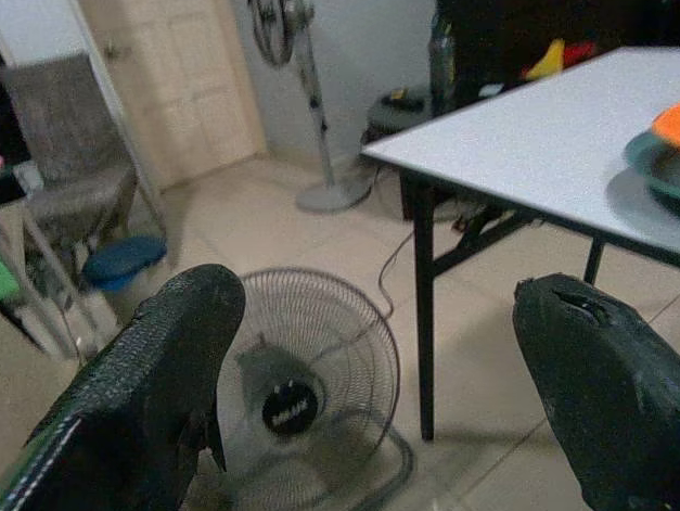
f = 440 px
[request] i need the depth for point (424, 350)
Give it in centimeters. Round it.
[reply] 83 centimeters
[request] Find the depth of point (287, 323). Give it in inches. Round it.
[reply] 32 inches
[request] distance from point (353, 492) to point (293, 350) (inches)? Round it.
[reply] 14 inches
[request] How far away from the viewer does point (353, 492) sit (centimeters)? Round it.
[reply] 92 centimeters
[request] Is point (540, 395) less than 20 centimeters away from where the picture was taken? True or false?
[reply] True
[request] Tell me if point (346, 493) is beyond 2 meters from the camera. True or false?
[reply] False
